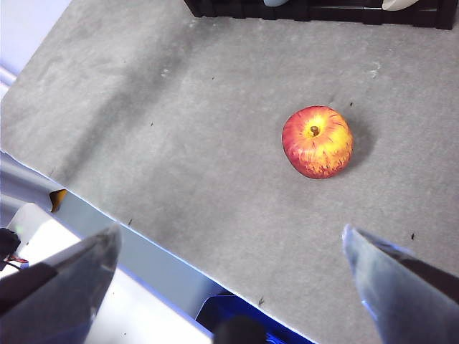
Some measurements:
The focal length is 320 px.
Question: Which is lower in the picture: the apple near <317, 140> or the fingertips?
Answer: the fingertips

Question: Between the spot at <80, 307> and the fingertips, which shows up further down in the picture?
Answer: the spot at <80, 307>

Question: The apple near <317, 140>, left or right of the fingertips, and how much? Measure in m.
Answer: right 0.081

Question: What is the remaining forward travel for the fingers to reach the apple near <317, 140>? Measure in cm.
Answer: 18.9

